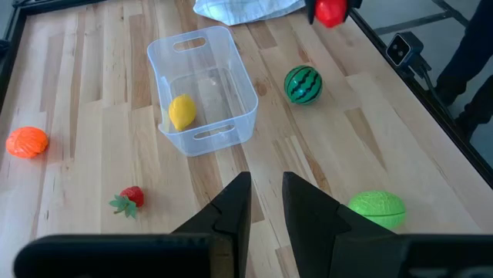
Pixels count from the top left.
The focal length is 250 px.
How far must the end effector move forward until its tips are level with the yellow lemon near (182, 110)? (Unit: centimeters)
~29 centimeters
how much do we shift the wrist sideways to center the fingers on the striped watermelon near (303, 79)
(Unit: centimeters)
8 centimeters right
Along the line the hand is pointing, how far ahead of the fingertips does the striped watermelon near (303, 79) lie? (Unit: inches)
~12 inches
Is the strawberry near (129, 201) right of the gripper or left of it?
left
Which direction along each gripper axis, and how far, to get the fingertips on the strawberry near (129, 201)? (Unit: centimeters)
17 centimeters left, 13 centimeters down, 19 centimeters forward
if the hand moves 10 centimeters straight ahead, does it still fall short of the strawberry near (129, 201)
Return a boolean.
true
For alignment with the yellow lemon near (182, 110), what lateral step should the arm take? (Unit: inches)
5 inches left
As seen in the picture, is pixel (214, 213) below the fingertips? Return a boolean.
true
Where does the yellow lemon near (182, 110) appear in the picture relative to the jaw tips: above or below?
above
